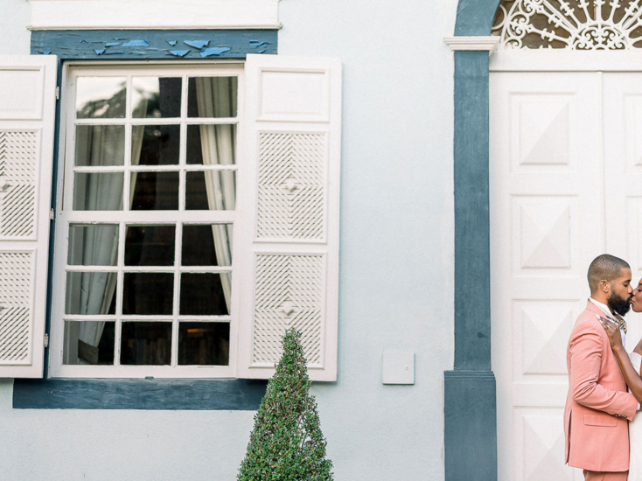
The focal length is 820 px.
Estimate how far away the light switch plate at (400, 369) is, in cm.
458.6
